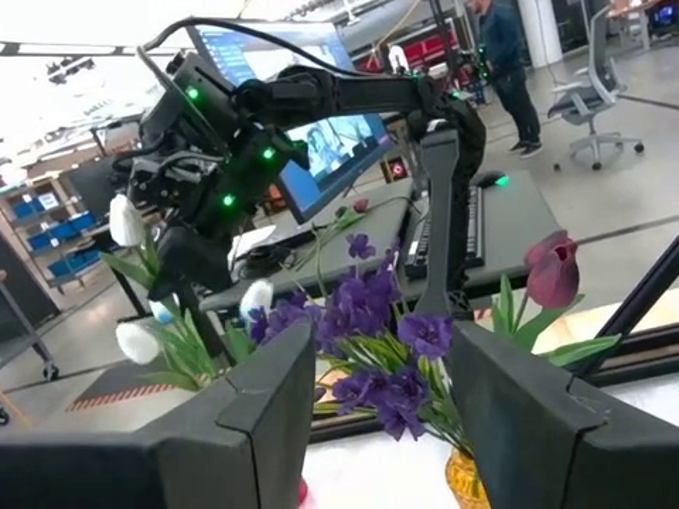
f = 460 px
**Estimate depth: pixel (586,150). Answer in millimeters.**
3939

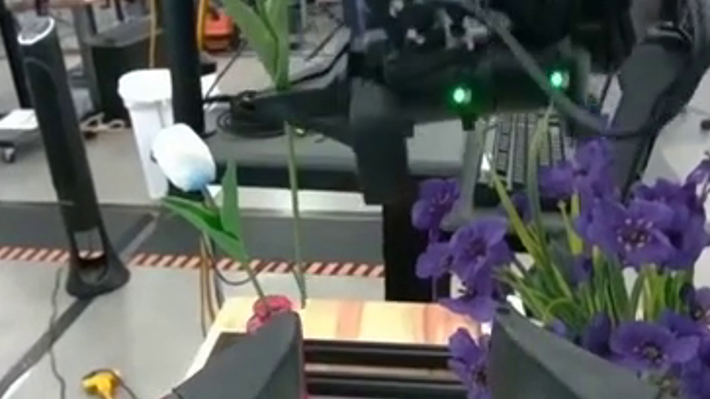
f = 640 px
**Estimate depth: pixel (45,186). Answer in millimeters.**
3369

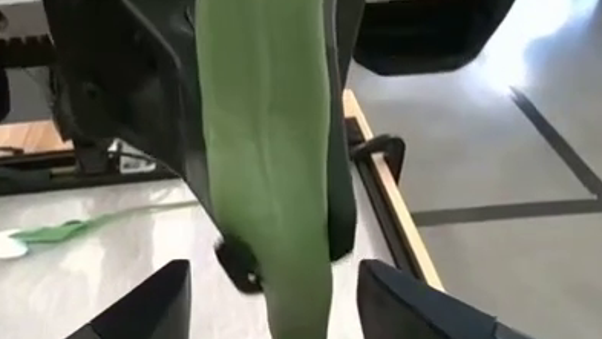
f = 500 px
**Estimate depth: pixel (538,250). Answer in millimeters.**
1750

